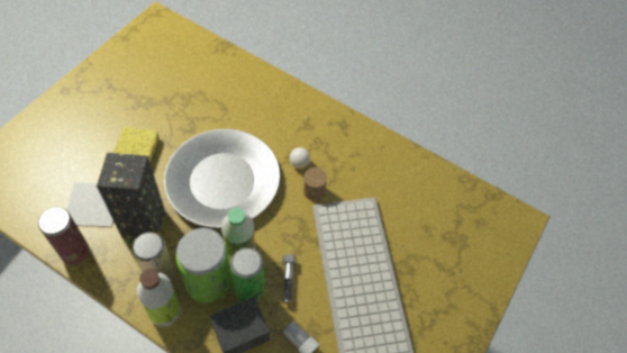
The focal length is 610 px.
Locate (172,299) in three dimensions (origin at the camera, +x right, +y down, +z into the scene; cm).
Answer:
(-23.6, 20.5, 103.5)

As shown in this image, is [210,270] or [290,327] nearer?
[210,270]

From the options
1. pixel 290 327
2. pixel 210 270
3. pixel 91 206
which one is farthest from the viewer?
pixel 91 206

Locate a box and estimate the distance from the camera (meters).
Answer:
(130, 193), 1.022 meters

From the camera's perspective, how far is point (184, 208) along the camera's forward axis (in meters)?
1.20

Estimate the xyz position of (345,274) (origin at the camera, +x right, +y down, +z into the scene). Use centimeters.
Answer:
(6.0, 18.3, 114.3)

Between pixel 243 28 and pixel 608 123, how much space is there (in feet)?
5.36

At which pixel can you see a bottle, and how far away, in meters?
(238, 231), 1.077 meters

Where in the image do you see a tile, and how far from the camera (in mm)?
[88, 206], 1206 mm

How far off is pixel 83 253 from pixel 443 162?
74.2 cm

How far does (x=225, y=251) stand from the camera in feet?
3.37

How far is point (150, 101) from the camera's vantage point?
1.35 metres

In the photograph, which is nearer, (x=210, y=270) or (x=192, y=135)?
(x=210, y=270)

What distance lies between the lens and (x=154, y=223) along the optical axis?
1.13 m

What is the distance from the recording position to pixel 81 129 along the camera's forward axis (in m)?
1.30

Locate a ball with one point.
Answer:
(299, 157)

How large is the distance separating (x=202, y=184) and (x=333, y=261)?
1.020 feet

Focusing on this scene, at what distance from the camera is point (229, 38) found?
2.65 metres

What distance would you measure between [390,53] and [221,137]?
1544 mm

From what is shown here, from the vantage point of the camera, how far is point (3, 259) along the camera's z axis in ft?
6.85

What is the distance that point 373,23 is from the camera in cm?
275.1
